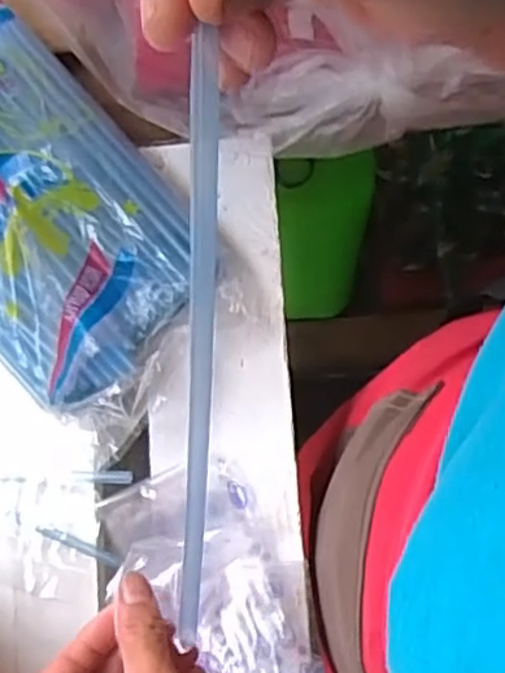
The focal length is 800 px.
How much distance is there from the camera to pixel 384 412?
1.286 feet

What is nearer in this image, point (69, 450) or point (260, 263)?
point (69, 450)

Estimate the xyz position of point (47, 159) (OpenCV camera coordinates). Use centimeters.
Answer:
(-13.1, -11.0, 52.0)

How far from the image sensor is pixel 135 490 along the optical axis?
47.9 centimetres

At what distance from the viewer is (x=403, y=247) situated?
3.470 ft

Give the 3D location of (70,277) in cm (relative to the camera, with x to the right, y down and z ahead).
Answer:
(-11.5, -3.6, 50.6)

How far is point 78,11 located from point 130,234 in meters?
0.17

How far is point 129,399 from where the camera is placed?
470mm

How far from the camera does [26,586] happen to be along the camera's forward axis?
47.6 centimetres

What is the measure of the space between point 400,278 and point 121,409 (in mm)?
709

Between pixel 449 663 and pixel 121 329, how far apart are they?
1.061ft

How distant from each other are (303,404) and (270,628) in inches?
27.31

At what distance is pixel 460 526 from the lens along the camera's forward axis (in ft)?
0.74

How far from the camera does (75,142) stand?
1.734 ft

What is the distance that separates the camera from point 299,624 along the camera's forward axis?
18.09 inches

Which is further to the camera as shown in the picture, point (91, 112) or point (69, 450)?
point (91, 112)

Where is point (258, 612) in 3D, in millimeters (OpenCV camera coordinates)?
(4, 165, 461)

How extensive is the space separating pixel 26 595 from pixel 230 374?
0.19m

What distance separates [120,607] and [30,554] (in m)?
0.18

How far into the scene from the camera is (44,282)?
19.77 inches
